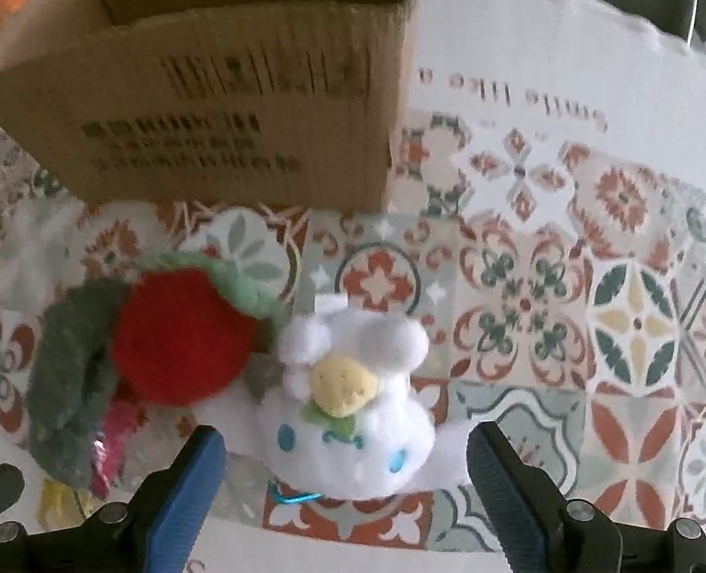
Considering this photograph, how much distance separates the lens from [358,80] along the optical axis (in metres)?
0.140

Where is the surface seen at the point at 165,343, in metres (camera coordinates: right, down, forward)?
(-0.083, 0.024, 0.165)

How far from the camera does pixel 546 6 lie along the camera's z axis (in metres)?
0.346

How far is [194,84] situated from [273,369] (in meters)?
0.154

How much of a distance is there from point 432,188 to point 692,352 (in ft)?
0.760

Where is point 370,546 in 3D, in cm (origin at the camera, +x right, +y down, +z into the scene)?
(1.0, 14.3, 19.2)

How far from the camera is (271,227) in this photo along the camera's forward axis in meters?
0.253

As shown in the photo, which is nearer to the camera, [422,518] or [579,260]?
[422,518]

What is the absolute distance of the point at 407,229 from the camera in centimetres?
25.1

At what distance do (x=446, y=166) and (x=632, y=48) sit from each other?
33.6cm

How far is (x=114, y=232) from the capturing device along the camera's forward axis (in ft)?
0.837

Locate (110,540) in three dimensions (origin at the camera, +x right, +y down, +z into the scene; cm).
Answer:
(-4.9, 5.0, 5.9)

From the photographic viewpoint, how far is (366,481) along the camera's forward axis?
16.3 centimetres

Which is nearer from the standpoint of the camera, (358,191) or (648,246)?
(358,191)

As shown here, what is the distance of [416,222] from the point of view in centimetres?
25.3

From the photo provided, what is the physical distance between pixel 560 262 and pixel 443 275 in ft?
0.272

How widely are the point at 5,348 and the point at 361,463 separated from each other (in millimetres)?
283

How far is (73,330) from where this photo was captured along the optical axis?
188 millimetres

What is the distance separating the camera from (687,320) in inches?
9.09

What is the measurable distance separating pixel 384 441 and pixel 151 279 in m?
0.130

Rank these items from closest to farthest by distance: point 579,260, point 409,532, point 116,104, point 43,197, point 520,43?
point 116,104
point 409,532
point 579,260
point 43,197
point 520,43

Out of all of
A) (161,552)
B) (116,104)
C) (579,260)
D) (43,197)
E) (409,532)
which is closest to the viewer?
(161,552)

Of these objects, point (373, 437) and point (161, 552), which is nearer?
point (161, 552)
